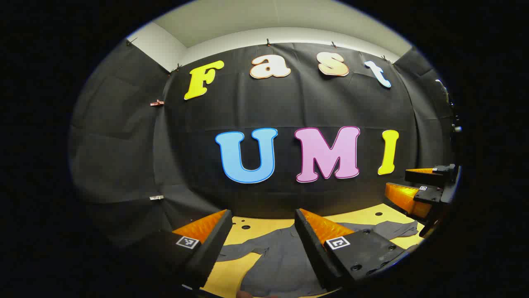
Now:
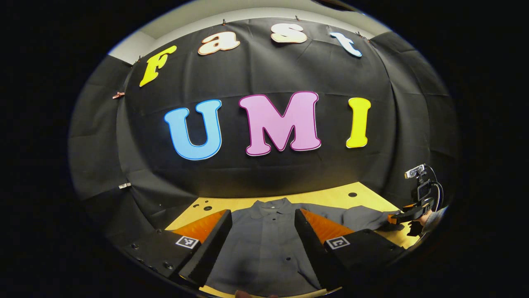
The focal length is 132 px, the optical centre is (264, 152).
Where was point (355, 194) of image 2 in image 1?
[381, 213]
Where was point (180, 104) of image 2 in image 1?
[234, 128]
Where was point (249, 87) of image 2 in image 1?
[303, 119]
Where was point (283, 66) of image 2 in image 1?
[331, 101]
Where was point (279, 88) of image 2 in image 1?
[328, 122]
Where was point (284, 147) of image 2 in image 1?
[329, 175]
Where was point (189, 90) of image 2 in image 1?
[244, 115]
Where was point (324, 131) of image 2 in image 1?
[361, 160]
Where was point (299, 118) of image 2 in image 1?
[344, 150]
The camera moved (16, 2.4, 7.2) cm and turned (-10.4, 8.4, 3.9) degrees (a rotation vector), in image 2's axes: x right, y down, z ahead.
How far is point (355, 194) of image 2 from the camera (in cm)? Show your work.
Same point in image 1: (381, 213)
Lens distortion: too large to triangulate
Depth ≈ 60.1 cm
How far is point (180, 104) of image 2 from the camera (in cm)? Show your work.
Same point in image 1: (234, 128)
Lens distortion: too large to triangulate
Depth ≈ 54.2 cm
